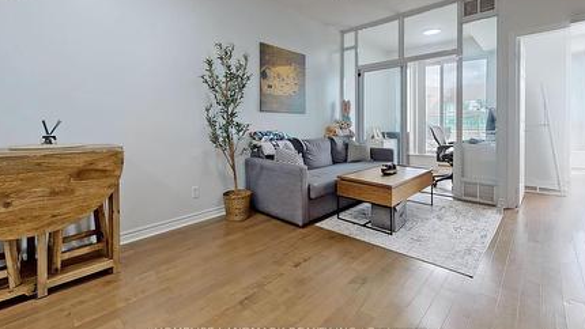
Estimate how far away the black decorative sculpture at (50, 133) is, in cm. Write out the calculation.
Edge pixels: (45, 119), (45, 144)
Physical span: about 17.5 cm
Span in pixels = 144 - 119 = 25 px
Focal length: about 270 px
Distance = focal length * physical span / span in pixels = 270 * 17.5 / 25 = 189.0 cm
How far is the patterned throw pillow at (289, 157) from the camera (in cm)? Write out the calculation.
Edge pixels: (274, 155), (303, 160)
Physical span: about 33.2 cm
Span in pixels = sqrt((303 - 274)^2 + (160 - 155)^2) = 29 px
Distance = focal length * physical span / span in pixels = 270 * 33.2 / 29 = 309.1 cm
